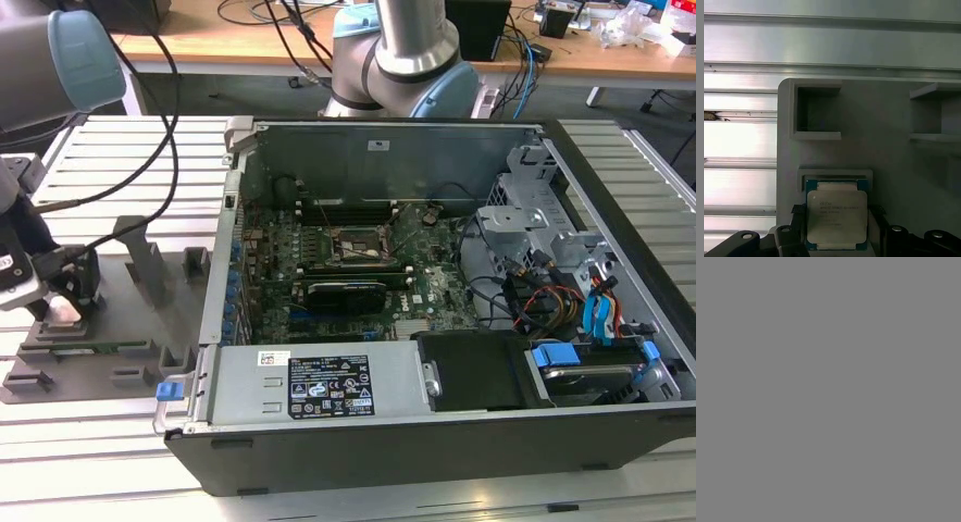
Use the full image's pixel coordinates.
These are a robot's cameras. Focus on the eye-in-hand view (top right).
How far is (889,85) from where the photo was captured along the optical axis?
17.4 centimetres

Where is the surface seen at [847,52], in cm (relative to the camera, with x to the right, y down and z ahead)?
(1.3, -6.3, 17.8)

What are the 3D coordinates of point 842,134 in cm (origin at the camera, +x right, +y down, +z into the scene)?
(0.7, 0.5, 17.1)

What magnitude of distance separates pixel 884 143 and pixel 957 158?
0.196ft

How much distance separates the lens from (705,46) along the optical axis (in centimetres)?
16.9

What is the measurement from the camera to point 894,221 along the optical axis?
0.577ft

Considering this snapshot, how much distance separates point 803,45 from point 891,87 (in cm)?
8.0

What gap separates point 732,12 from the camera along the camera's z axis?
17.1 cm

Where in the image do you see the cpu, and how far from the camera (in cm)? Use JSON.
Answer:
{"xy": [836, 213], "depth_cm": 14.3}

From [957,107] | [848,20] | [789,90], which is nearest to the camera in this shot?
[789,90]

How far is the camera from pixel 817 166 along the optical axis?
170mm

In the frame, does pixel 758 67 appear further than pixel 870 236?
Yes

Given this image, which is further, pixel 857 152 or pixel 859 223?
pixel 857 152

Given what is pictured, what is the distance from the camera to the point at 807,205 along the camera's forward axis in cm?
14.5

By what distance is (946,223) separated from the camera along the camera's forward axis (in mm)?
179

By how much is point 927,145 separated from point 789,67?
13.1 cm

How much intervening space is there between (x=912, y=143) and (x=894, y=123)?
0.02 m

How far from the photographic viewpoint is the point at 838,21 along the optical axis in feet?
0.58
